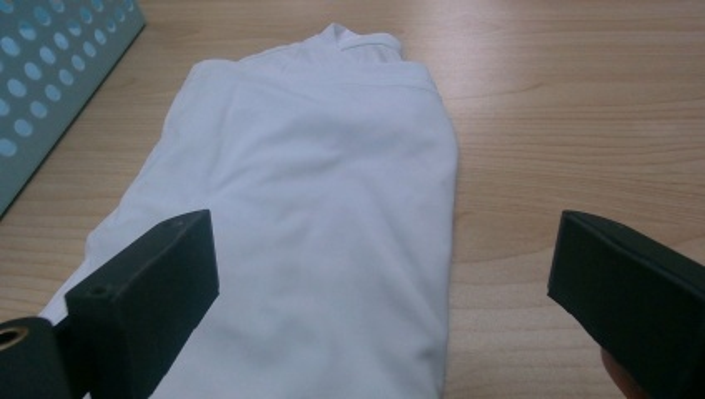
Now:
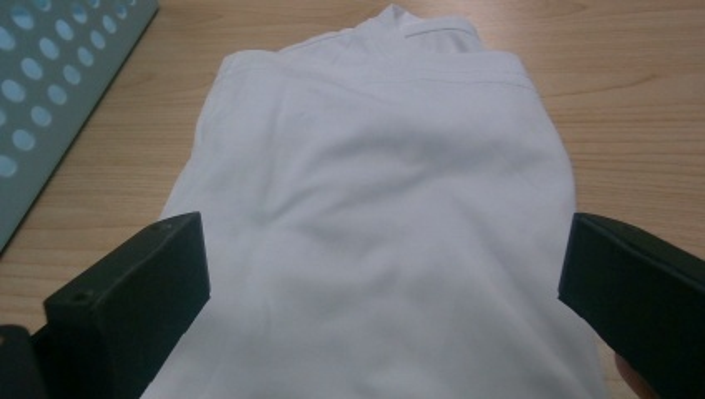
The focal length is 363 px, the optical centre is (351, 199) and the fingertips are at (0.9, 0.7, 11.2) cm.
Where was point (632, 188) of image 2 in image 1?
[505, 170]
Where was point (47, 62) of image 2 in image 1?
[45, 66]
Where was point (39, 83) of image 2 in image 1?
[38, 83]
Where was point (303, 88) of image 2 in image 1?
[251, 90]
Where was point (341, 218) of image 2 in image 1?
[267, 190]
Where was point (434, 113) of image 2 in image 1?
[352, 110]
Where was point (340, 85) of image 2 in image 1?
[281, 87]
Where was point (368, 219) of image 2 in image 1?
[289, 192]
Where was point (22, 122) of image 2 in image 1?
[22, 113]
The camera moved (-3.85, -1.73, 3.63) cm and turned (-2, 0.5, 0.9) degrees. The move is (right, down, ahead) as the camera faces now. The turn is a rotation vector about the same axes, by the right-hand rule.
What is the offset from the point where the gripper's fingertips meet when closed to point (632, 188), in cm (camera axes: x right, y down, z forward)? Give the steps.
In image 1: (505, 170)
Lens distortion: small
Corrected for the turn = (505, 170) rotated by (2, -0.5, -0.9) degrees = (501, 155)
Shift in x = 501 - 632 = -131 px
Pixels from centre = 501 - 351 = 150 px
Depth = (focal length · move right - pixels from centre · move ahead) / shift = (363 · (-3.85) - 150 · 3.63) / (-131) = (-1397.55 - 544.5) / (-131) = -1942.05 / (-131) = 14.8 cm
Right of the camera ≈ 11.6 cm
Down from the camera ≈ -0.4 cm
Offset = (right, down, depth) - fingertips = (11.6, -0.4, 14.8) - (0.9, 0.7, 11.2) = (10.7, -1.1, 3.6) cm
Between the fingers? no
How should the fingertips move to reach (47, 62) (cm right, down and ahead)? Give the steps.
In image 1: (45, 66)
Lens distortion: small
Corrected for the turn = (45, 66) rotated by (2, -0.5, -0.9) degrees = (33, 55)
Shift in x = 33 - 47 = -14 px
Pixels from centre = 33 - 351 = -318 px
Depth = (focal length · move right - pixels from centre · move ahead) / shift = (363 · (-3.85) - (-318) · 3.63) / (-14) = (-1397.55 - (-1154.34)) / (-14) = -243.21 / (-14) = 17.4 cm
Right of the camera ≈ -14.8 cm
Down from the camera ≈ -6.6 cm
Offset = (right, down, depth) - fingertips = (-14.8, -6.6, 17.4) - (0.9, 0.7, 11.2) = (-15.7, -7.3, 6.2) cm
Between the fingers? no
